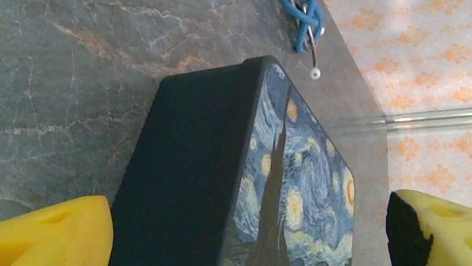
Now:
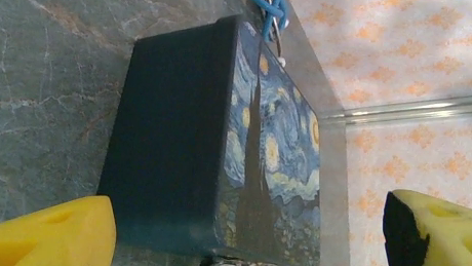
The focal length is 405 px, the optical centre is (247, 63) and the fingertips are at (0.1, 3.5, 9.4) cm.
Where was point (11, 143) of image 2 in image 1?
[37, 169]
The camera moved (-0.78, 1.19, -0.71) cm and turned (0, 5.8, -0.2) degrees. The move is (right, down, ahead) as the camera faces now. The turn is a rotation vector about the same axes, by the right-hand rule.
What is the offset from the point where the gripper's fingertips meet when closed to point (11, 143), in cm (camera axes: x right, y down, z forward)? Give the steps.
Match in image 1: (37, 169)
Lens distortion: small
Without the rotation = (37, 169) rotated by (0, -5.8, 0.2) degrees = (-19, 175)
Parallax in y = 175 - 143 = 32 px
Pixels from centre = 175 - 63 = 112 px
Depth = (focal length · move down - pixels from centre · move ahead) / parallax = (405 · 1.19 - 112 · (-0.71)) / 32 = (481.95 - (-79.52)) / 32 = 561.47 / 32 = 17.5 cm
Right of the camera = (x - centre x) · depth / focal length = (11 - 247) · 17.5 / 405 = -10.2 cm
Down from the camera = (y - centre y) · depth / focal length = (143 - 63) · 17.5 / 405 = 3.5 cm
From the fingertips = (right, down, depth) - fingertips = (-10.2, 3.5, 17.5) - (0.1, 3.5, 9.4) = (-10.3, 0.0, 8.1) cm
Between the fingers? no
